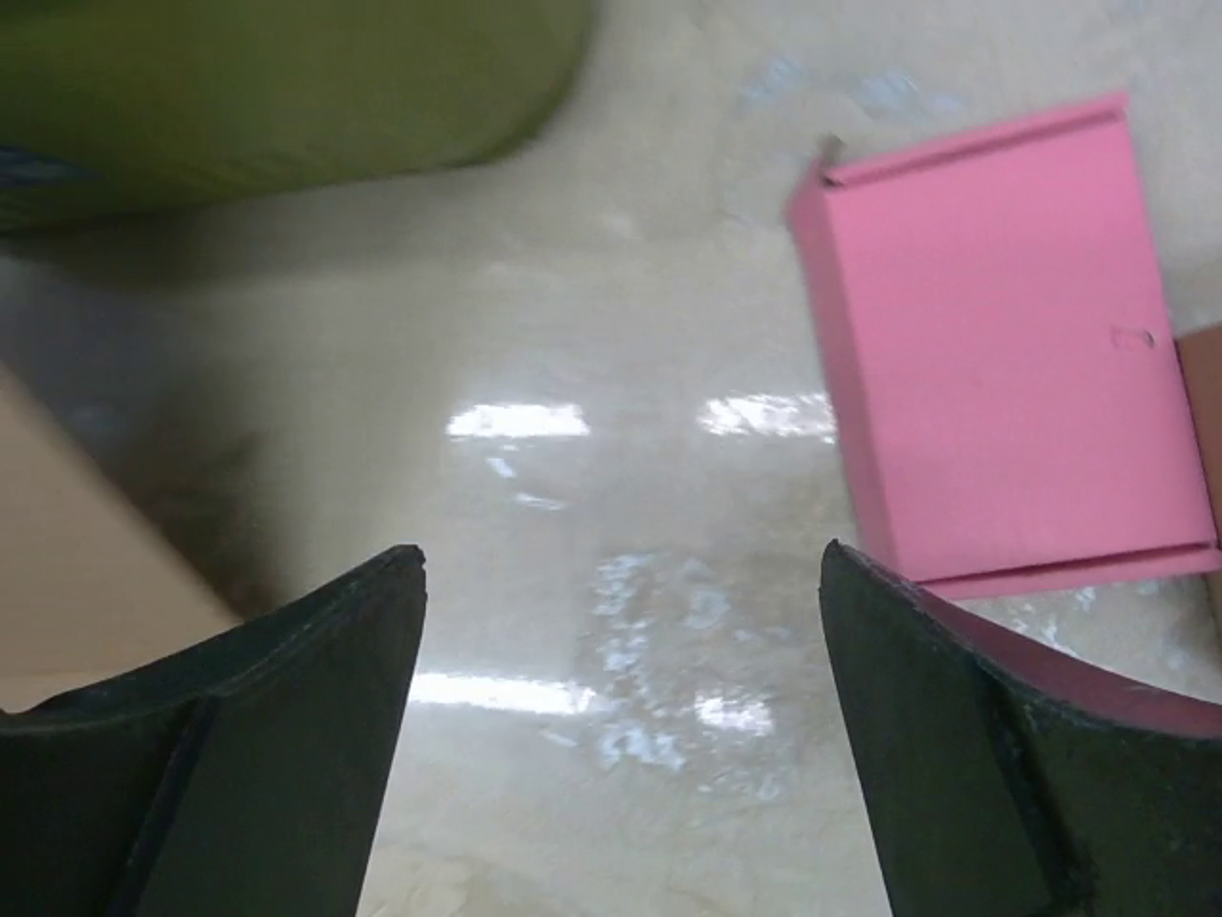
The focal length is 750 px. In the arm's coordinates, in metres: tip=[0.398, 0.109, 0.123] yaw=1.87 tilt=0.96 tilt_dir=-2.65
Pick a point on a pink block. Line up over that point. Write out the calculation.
Pink block: at (982, 266)
Spot straight below the gripper: (706, 541)
Error right in the picture ≈ 0.084 m
Error up in the picture ≈ 0.078 m
Picture right, in the arm's axes = (cos(yaw), sin(yaw)) = (cos(1.87), sin(1.87)) = (-0.295, 0.956)
Picture up, in the arm's axes = (-sin(yaw), cos(yaw)) = (-0.956, -0.295)
Move = error right × picture right + error up × picture up = 0.084 × (-0.295, 0.956) + 0.078 × (-0.956, -0.295) = (-0.099, 0.057) m
New position = tip + move = (0.398, 0.109) + (-0.099, 0.057) = (0.299, 0.166) m
Distance to move = √((-0.099)² + 0.057²) = 0.114 m
Lined up before moving (within 0.02 m)? 0.114 ≥ 0.02, so no
